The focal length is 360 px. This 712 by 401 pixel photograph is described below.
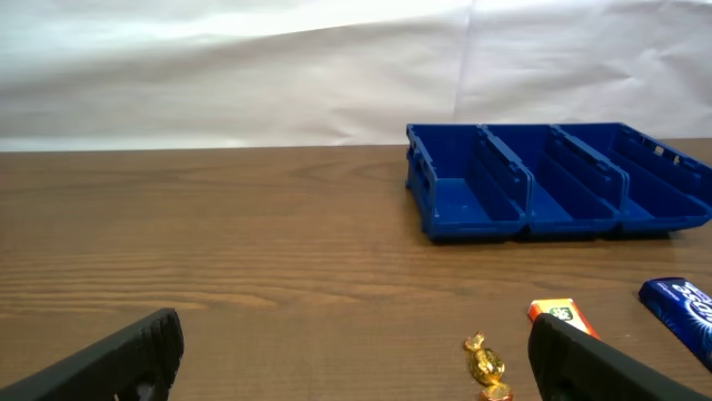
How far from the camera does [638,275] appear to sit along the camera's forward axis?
35.0cm

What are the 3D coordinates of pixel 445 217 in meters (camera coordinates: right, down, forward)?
(0.117, 0.019, 0.432)

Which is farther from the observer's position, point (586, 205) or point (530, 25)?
point (530, 25)

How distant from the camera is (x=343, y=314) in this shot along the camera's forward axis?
1.017 ft

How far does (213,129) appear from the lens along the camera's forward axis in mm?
581

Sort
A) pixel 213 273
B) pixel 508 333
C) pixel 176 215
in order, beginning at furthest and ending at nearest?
pixel 176 215 → pixel 213 273 → pixel 508 333

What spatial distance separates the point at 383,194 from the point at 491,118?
0.829 ft

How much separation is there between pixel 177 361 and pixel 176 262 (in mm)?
295

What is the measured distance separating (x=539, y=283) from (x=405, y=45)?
37.0 cm

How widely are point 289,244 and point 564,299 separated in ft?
0.879

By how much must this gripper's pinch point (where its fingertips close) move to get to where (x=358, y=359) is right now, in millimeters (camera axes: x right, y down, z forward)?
(8, 84, 177)

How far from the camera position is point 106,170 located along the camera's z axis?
0.533 meters

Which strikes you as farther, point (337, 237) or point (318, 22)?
point (318, 22)

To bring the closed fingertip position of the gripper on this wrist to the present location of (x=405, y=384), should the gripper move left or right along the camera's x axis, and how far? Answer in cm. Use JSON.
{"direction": "right", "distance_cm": 4.1}

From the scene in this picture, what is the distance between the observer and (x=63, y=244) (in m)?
0.388

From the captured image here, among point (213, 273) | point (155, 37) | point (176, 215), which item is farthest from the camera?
point (155, 37)

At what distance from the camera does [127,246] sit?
38.6 centimetres

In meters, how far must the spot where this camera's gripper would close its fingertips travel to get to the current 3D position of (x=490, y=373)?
0.204

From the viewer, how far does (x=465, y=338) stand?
0.290m

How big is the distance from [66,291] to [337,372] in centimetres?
26.5

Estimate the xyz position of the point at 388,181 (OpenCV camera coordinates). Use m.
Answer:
(0.058, -0.029, 0.512)

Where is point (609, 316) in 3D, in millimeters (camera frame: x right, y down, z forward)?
(224, 99, 306)

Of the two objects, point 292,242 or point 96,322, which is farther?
point 292,242

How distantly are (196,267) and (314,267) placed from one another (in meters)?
0.118

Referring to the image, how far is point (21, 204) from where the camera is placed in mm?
454

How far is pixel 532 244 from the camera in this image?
392 mm

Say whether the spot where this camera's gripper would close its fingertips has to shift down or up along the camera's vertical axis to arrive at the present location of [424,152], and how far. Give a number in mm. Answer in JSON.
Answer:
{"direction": "up", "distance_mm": 91}
